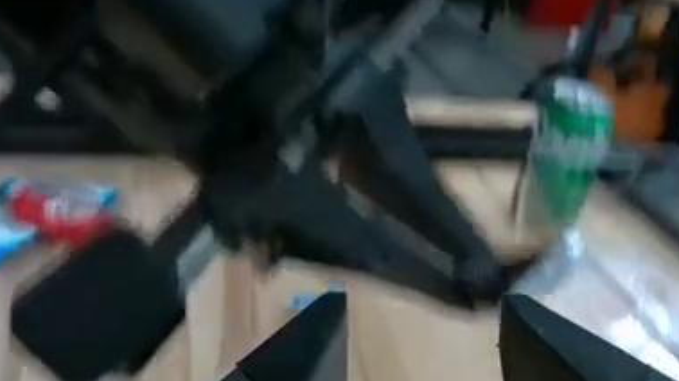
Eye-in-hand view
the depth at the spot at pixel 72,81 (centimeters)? 19.1 centimeters
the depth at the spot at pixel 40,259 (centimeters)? 40.8 centimeters
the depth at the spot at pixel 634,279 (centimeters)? 47.6 centimeters
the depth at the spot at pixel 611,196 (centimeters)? 61.4 centimeters
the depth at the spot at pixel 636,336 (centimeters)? 40.8 centimeters
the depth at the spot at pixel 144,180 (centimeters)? 51.9 centimeters
